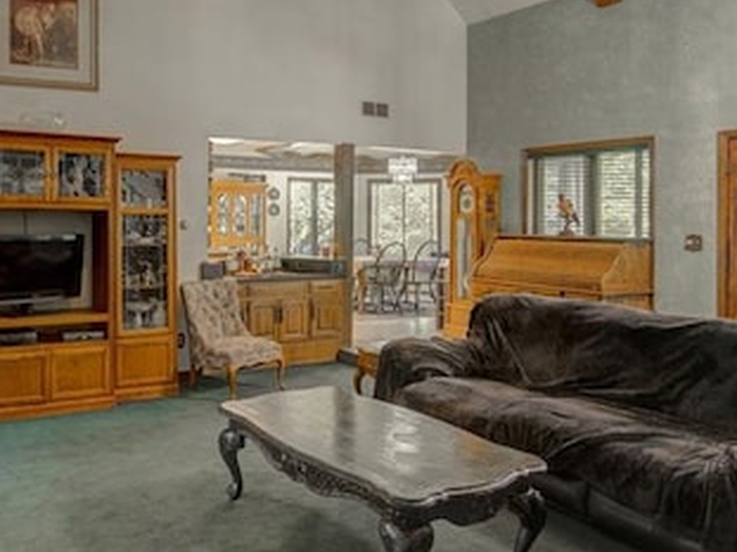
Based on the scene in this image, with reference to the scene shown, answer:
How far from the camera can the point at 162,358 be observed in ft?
19.1

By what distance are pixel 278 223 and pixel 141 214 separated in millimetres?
7119

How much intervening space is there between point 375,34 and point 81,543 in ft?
18.1

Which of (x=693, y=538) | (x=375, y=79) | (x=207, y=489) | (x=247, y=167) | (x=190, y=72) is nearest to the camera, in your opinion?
(x=693, y=538)

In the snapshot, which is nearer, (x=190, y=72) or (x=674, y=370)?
(x=674, y=370)

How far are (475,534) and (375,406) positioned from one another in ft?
2.36

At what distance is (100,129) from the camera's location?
5.62m

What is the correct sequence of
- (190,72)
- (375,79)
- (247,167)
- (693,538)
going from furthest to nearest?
(247,167)
(375,79)
(190,72)
(693,538)

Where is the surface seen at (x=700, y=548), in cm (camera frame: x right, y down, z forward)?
(125, 103, 318)

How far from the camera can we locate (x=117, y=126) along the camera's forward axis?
5.69 metres

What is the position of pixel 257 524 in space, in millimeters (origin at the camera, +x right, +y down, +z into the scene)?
(-541, 1150, 3526)

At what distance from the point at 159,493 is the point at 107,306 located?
2.07 metres

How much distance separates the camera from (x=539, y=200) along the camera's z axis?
7.51 metres

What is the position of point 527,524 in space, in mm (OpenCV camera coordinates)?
(604, 970, 3162)

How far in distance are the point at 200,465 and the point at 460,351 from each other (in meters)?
1.80

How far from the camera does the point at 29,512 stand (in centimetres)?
350

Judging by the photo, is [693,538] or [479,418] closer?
[693,538]

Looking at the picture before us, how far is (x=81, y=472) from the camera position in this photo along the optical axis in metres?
4.06

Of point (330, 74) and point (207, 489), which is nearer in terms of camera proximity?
point (207, 489)

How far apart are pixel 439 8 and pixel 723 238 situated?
357 cm

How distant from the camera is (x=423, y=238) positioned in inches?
511

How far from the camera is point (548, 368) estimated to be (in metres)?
4.73

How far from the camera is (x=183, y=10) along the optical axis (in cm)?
592
